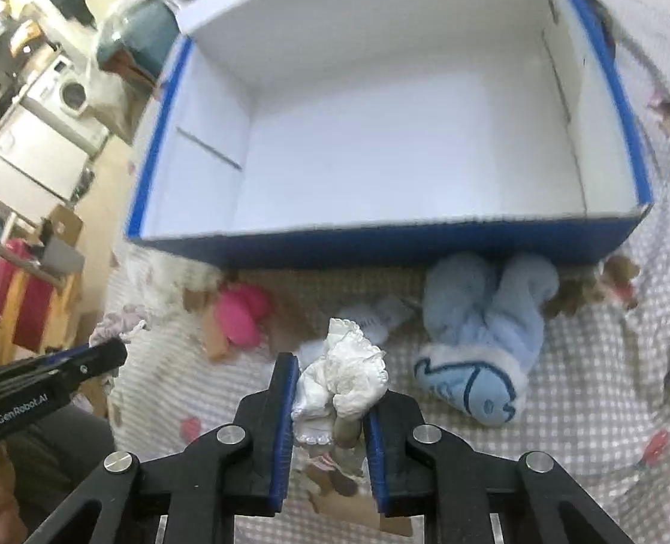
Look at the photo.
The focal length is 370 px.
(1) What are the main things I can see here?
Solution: Gripper, crumpled white item, open box, pale blue soft toy, patterned cloth, washing machine
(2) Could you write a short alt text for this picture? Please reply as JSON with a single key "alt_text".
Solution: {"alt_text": "A black robotic gripper holds a crumpled white item above a patterned cloth, near an open box and a pale blue soft toy."}
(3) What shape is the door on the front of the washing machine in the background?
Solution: Round
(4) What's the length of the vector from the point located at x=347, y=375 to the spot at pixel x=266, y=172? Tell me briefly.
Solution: Around 31.2 cm.
